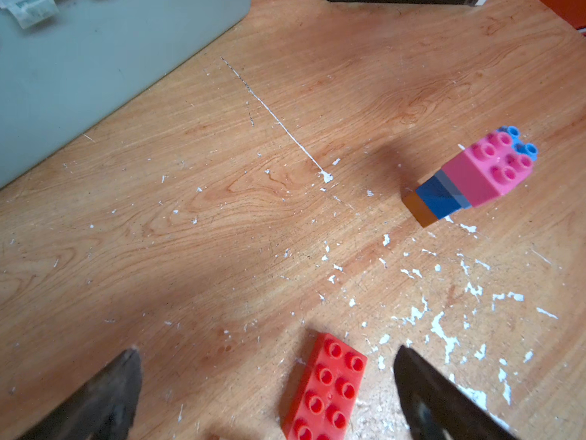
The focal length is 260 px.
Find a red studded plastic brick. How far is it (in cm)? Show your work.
Location: (317, 418)
Opposite edges: (299, 386), (353, 405)
Apparent size = sqrt((353 - 299)^2 + (405 - 386)^2) = 57 px
Real size ≈ 3.6 cm
Depth = focal length * real size / apparent size = 260 * 3.6 / 57 = 16.4 cm
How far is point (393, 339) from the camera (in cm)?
20.1
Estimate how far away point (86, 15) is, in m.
0.166
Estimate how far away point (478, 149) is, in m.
0.155
